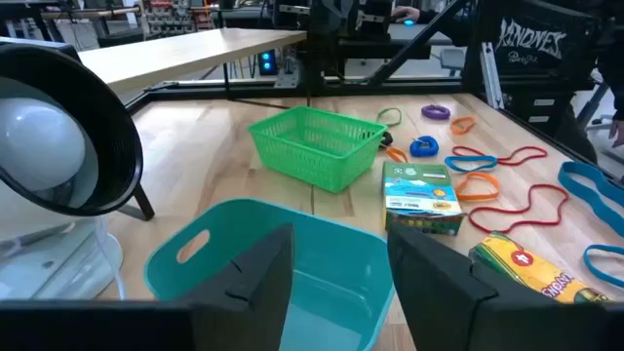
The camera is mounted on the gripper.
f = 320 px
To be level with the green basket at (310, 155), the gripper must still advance 24.1 centimeters.
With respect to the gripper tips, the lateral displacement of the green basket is 1.6 centimeters to the left.
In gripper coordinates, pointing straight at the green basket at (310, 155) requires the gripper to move down.
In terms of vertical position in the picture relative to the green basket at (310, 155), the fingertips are further down.
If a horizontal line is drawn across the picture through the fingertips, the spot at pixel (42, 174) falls above it.
